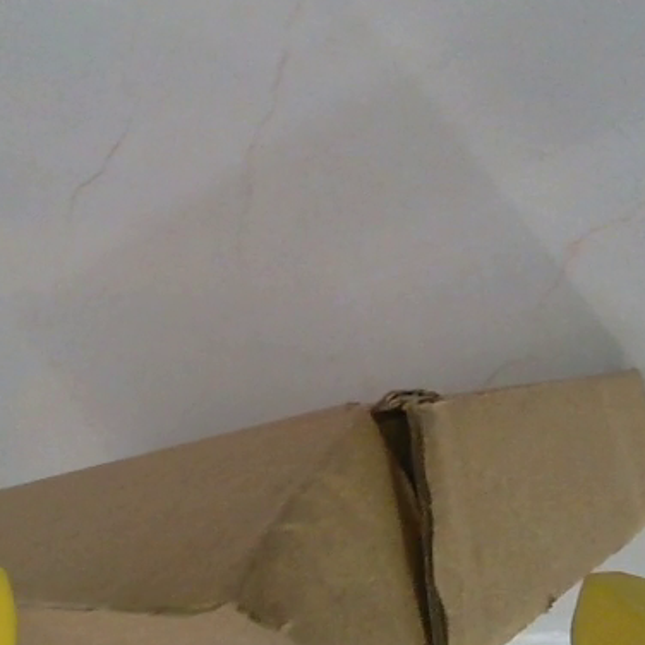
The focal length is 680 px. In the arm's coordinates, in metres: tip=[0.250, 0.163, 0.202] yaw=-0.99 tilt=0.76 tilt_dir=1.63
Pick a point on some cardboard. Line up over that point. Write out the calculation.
Cardboard: at (350, 549)
Where the gripper would land: (442, 520)
Gap right in the picture ≈ -0.006 m
Gap up in the picture ≈ -0.001 m
Picture right, in the arm's axes = (cos(yaw), sin(yaw)) = (cos(-0.99), sin(-0.99)) = (0.549, -0.836)
Picture up, in the arm's axes = (-sin(yaw), cos(yaw)) = (0.836, 0.549)
Move = gap right · picture right + gap up · picture up = -0.006 · (0.549, -0.836) + (-0.001) · (0.836, 0.549) = (-0.004, 0.004) m
Target = tip + move = (0.250, 0.163) + (-0.004, 0.004) = (0.246, 0.167) m
Length of the move = √((-0.004)² + 0.004²) = 0.006 m
Lined up already (within 0.02 m)? 0.006 < 0.02, so yes
